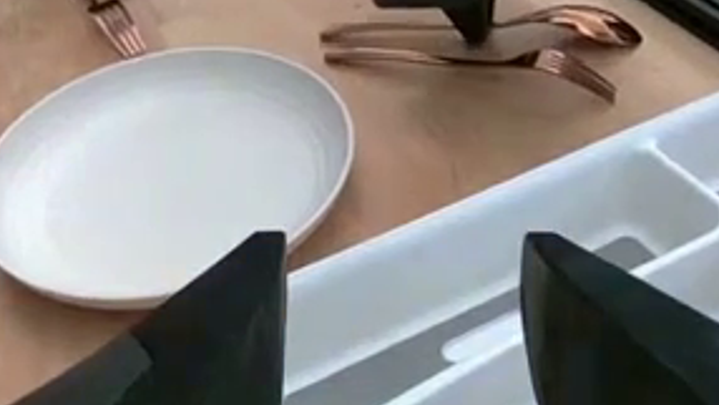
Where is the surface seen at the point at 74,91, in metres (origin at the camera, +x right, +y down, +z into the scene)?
(-0.167, -0.065, 0.464)

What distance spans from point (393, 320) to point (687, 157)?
0.16 m

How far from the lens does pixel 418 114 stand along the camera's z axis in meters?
0.47

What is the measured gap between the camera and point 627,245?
377 mm

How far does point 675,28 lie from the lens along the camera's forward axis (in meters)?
0.51

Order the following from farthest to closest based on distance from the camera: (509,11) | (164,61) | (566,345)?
(509,11)
(164,61)
(566,345)

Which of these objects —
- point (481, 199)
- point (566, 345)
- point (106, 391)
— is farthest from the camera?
point (481, 199)

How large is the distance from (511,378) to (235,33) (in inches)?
12.96

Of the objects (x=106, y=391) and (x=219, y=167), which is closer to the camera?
(x=106, y=391)

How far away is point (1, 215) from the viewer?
0.41 meters

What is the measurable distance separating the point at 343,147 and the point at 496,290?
11.0 centimetres

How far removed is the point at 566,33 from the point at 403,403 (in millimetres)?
302

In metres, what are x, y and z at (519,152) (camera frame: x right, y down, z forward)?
(0.085, -0.028, 0.438)

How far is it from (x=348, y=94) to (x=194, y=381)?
429 millimetres

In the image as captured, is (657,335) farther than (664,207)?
No

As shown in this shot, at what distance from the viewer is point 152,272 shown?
1.264 feet

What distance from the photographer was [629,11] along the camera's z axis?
20.88 inches

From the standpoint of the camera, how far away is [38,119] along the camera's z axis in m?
0.45

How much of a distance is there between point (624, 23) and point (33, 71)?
38.7 cm

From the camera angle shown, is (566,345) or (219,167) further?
(219,167)

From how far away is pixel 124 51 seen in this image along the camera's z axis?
0.54m

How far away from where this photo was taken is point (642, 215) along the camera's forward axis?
1.227ft

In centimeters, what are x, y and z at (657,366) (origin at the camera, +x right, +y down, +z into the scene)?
(2.6, 1.4, 7.3)
